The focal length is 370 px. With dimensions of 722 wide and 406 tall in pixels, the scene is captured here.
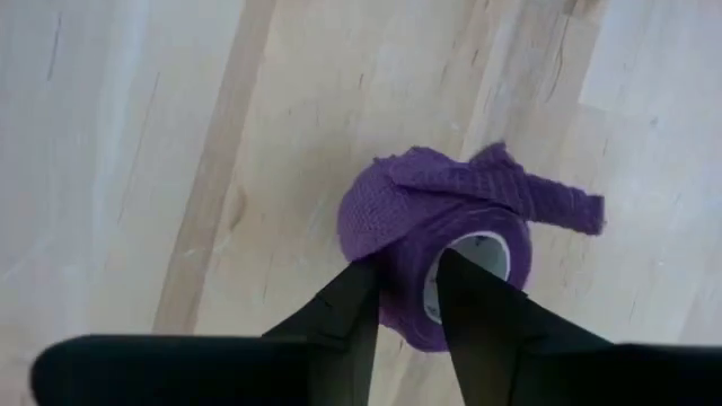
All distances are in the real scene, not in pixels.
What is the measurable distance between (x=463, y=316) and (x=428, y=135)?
0.091 metres

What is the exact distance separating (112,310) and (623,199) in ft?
0.734

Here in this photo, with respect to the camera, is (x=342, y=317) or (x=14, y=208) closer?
(x=342, y=317)

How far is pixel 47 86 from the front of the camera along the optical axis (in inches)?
5.25

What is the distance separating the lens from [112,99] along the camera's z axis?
0.136 m

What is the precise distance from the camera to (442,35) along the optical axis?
14.8 cm

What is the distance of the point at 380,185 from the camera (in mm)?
107

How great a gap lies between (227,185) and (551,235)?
0.140 meters

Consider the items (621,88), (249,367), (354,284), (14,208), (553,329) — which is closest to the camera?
(249,367)

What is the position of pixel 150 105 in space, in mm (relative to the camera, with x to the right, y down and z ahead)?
(-82, -39, 138)

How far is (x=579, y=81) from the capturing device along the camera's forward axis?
156 mm

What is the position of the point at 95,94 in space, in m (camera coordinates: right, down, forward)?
(-0.101, -0.042, 0.136)

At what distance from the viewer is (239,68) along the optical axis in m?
0.140

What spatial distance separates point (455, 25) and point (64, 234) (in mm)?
175

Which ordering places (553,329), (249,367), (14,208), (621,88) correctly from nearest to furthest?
(249,367) → (553,329) → (14,208) → (621,88)

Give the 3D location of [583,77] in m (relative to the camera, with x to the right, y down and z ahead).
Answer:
(0.095, -0.056, 0.156)

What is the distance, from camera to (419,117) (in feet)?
0.493

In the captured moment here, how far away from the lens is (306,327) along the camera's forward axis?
6.2 cm

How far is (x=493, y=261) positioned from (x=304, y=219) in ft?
0.253

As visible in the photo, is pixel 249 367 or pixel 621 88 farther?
pixel 621 88

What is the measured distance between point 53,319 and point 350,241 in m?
0.127

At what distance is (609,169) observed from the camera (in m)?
0.162

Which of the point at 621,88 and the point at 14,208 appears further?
the point at 621,88
